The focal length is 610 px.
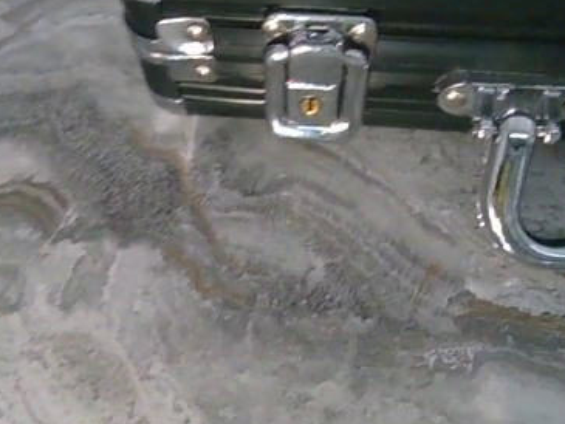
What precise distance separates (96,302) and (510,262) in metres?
0.112

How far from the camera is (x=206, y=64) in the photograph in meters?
0.163

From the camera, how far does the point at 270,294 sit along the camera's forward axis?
164 mm

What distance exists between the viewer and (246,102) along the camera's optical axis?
0.176 metres

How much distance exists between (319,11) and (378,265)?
0.067 m

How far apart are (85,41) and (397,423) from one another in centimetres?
16.4

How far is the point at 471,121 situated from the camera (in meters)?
0.168

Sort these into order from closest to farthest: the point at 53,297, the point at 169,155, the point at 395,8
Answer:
1. the point at 395,8
2. the point at 53,297
3. the point at 169,155

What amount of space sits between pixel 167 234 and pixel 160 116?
44 mm

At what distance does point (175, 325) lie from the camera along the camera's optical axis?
16.0cm

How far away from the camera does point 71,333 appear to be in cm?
15.9

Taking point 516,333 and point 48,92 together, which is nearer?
point 516,333

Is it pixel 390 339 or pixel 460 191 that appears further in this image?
pixel 460 191

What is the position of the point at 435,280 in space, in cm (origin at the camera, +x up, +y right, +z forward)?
(-1.8, 4.0, 16.5)

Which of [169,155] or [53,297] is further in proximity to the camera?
[169,155]

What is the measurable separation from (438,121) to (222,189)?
0.063 m

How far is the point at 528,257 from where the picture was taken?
0.523 feet

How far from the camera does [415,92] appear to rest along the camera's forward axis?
0.529 feet

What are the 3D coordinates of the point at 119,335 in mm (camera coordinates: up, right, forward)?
(-33, -44, 158)

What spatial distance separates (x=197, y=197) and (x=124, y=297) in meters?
0.037

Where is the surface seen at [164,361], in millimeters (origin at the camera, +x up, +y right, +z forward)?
(-39, -31, 155)

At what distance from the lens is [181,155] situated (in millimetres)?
189

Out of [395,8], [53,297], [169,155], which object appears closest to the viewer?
[395,8]
